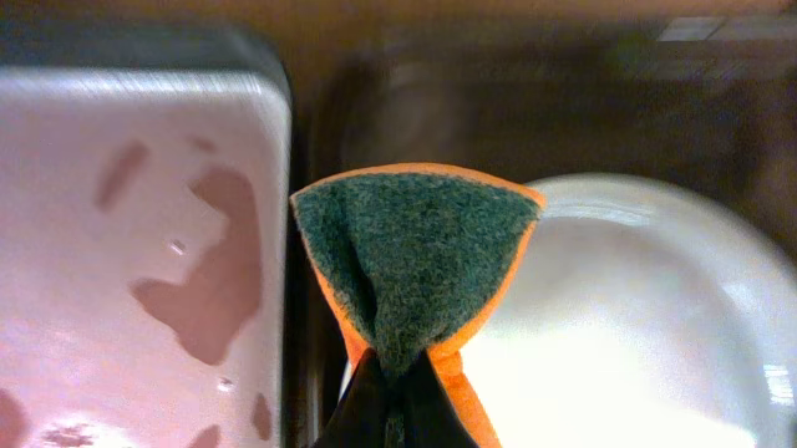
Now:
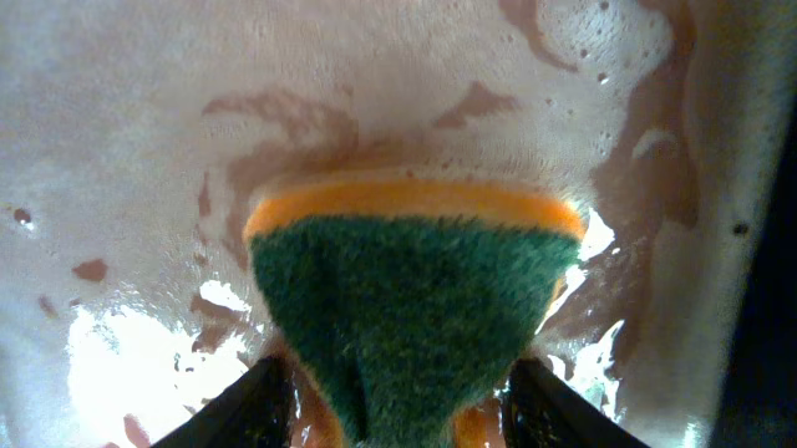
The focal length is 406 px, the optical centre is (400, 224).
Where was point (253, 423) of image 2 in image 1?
on the gripper
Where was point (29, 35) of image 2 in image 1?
out of view
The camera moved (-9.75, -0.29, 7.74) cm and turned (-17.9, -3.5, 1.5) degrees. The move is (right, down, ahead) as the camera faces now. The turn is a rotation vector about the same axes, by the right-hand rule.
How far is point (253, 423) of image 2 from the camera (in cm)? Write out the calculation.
Match in image 1: it moves with the camera, so can't triangulate
Estimated depth ≈ 7.1 cm
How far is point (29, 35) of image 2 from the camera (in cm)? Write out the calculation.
Match in image 1: out of view, so can't triangulate
Estimated depth ≈ 7.5 cm
